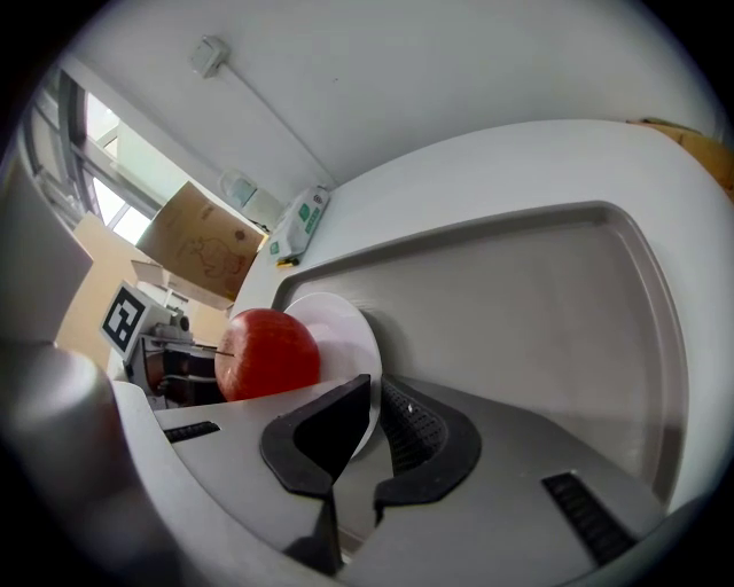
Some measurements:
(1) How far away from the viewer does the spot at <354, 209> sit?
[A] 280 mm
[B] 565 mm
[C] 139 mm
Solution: [A] 280 mm
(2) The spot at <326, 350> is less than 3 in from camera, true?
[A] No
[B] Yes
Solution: [A] No
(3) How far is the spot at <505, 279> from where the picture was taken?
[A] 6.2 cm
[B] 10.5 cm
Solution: [B] 10.5 cm
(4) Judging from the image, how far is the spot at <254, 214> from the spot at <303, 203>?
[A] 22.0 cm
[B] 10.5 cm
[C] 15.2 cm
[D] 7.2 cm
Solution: [C] 15.2 cm
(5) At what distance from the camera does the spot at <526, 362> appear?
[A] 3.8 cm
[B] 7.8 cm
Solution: [B] 7.8 cm
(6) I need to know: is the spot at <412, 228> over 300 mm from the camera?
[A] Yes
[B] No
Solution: [B] No
